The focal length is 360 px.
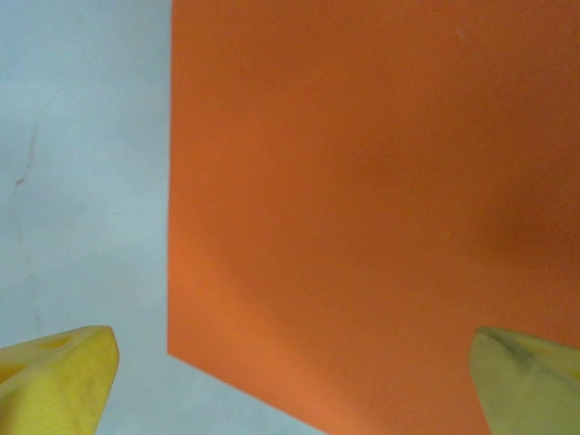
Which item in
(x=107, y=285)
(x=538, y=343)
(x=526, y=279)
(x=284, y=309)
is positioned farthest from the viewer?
(x=107, y=285)

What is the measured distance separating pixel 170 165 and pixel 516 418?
145mm

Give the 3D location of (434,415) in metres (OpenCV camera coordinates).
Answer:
(0.056, 0.076, 0.135)

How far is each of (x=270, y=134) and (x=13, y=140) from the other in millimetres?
163

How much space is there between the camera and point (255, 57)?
126mm

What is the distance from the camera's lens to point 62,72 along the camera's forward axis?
16.8 cm

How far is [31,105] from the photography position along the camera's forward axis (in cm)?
18.4

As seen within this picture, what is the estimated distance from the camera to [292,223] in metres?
0.138

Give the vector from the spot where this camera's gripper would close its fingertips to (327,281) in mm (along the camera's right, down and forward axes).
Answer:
(14, -9, 45)

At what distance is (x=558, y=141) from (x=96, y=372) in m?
0.135

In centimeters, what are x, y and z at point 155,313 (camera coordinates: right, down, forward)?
(-7.0, 5.0, 18.7)

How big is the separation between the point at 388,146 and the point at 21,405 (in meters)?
0.111

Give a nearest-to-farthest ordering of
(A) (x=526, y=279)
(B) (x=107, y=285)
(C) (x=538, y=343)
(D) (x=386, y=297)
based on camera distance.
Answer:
1. (C) (x=538, y=343)
2. (A) (x=526, y=279)
3. (D) (x=386, y=297)
4. (B) (x=107, y=285)

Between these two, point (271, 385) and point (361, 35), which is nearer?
point (361, 35)

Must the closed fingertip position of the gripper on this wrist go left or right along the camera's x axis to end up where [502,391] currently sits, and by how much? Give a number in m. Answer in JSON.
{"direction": "right", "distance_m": 0.048}

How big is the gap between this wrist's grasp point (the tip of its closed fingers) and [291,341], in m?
0.063

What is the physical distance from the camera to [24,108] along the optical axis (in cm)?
18.7

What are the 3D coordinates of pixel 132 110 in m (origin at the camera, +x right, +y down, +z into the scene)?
(-0.069, -0.048, 0.156)

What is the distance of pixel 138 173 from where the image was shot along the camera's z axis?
0.543 feet

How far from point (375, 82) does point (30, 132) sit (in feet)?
0.607

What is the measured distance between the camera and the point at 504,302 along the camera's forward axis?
0.372ft

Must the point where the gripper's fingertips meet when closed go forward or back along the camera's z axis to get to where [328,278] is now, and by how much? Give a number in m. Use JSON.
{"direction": "forward", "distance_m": 0.044}

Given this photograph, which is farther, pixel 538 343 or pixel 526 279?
pixel 526 279

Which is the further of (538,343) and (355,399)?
(355,399)

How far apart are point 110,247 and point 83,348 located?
11.9cm

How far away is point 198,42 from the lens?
0.440 feet

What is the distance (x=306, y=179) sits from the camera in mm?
131
